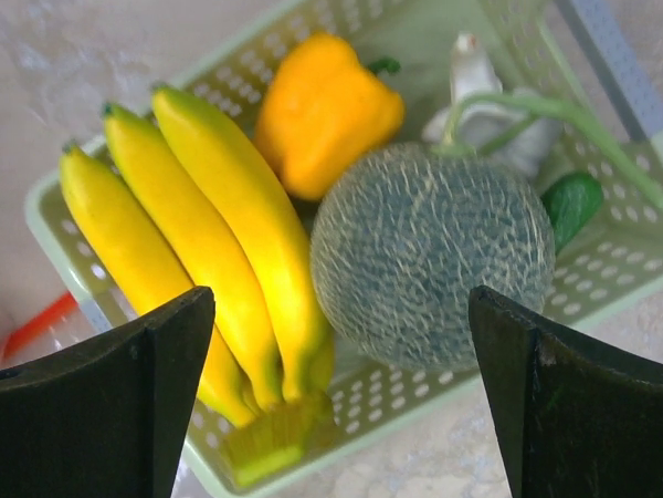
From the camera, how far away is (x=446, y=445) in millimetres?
309

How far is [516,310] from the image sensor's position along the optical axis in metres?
0.115

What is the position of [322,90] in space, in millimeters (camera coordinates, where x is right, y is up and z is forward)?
(-5, 80, 219)

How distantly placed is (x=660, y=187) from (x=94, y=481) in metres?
0.245

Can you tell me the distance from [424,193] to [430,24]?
0.149 m

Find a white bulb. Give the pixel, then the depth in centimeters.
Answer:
[474,79], 23.6 centimeters

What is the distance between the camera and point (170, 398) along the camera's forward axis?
0.114m

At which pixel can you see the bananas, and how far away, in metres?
(204, 234), 0.221 metres

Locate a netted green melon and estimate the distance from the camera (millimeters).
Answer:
[430,250], 173 millimeters

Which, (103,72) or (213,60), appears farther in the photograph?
(103,72)

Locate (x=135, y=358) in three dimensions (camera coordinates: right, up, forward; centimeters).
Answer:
(-4.3, -2.4, 9.6)

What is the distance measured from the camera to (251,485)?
24.5 cm

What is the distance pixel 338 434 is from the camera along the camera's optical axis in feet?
0.815

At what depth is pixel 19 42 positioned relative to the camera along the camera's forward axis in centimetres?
30.9

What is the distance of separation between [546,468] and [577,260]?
8.36 inches

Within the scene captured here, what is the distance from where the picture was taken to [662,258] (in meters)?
0.222

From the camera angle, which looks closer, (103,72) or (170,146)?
(170,146)

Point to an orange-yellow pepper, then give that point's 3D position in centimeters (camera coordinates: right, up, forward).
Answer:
(319, 112), at (-0.6, 6.9, 22.0)

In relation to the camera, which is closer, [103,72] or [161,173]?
[161,173]

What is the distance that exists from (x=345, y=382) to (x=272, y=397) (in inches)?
3.29

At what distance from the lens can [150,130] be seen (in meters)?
0.206
